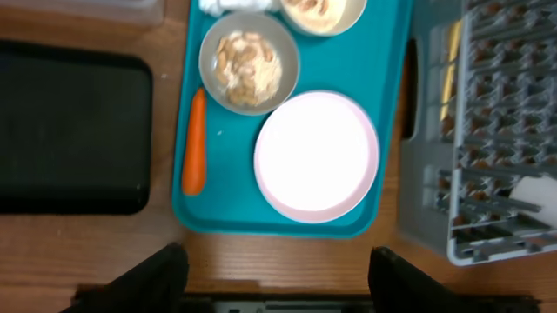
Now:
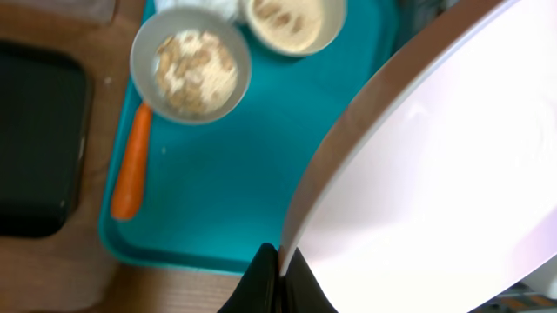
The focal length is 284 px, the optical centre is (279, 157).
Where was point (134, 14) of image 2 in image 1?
[181, 14]
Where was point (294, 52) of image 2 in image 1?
[324, 32]
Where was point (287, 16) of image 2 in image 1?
[314, 1]
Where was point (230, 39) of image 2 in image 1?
[269, 26]
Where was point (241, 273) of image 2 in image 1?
[294, 234]
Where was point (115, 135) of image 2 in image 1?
[175, 123]
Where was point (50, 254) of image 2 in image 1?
[134, 230]
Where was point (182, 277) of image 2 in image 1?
[243, 242]
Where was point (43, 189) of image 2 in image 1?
[122, 175]
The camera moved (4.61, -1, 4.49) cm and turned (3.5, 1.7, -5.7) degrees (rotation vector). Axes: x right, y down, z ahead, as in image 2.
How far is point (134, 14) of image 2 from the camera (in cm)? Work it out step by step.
In image 1: (181, 14)
Lens distortion: small
Corrected for the turn = (181, 14) rotated by (-3.5, -1.7, 5.7) degrees = (188, 25)
Parallax in x = 188 − 134 = 54 px
Pixels from centre = 188 − 279 = -91 px
Depth = (focal length × move right − pixels from centre × move ahead) / parallax = (284 × 4.61 − (-91) × 4.49) / 54 = (1309.24 − (-408.59)) / 54 = 1717.83 / 54 = 31.8 cm
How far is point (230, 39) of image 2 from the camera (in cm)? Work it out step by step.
In image 1: (269, 26)
Lens distortion: small
Corrected for the turn = (269, 26) rotated by (-3.5, -1.7, 5.7) degrees = (273, 46)
Parallax in x = 273 − 230 = 43 px
Pixels from centre = 273 − 279 = -6 px
Depth = (focal length × move right − pixels from centre × move ahead) / parallax = (284 × 4.61 − (-6) × 4.49) / 43 = (1309.24 − (-26.94)) / 43 = 1336.18 / 43 = 31.1 cm
